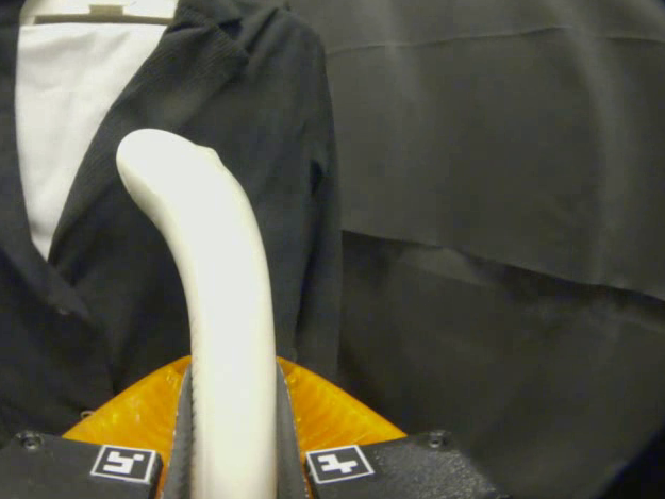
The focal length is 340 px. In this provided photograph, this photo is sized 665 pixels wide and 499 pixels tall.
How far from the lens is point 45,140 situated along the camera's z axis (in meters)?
0.149

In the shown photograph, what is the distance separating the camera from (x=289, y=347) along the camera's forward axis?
0.273 metres

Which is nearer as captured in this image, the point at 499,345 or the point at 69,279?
the point at 69,279

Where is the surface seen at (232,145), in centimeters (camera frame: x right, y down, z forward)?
(-6.5, -8.1, 21.4)

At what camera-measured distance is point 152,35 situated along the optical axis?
0.561 feet

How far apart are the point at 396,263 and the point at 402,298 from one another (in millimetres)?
66

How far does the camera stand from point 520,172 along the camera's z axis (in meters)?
0.390

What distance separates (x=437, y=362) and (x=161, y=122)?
20.99 inches

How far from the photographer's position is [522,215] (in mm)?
396

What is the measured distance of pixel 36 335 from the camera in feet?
0.511

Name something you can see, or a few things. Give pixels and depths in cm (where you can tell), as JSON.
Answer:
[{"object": "white garment steamer", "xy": [221, 283]}, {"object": "white shirt", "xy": [72, 113], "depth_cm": 15.4}]

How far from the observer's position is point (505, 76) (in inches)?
14.64

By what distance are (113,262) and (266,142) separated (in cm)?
14.2

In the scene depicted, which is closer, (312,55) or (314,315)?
(312,55)

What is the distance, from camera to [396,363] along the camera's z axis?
57.5cm

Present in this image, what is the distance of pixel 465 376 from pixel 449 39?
0.588 m

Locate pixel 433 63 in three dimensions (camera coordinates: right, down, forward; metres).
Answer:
(0.182, -0.320, 0.446)

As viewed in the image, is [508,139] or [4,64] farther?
[508,139]
